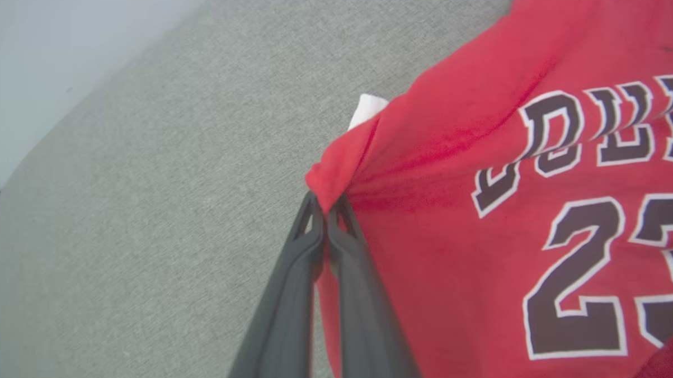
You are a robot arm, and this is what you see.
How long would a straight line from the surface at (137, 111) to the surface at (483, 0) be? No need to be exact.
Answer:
12 inches
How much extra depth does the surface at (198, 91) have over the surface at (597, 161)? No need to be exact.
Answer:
4 inches
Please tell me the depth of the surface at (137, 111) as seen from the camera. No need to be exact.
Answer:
10 inches
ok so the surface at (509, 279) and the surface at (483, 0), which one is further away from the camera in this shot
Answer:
the surface at (483, 0)
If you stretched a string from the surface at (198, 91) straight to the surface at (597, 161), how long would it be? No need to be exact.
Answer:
11 inches
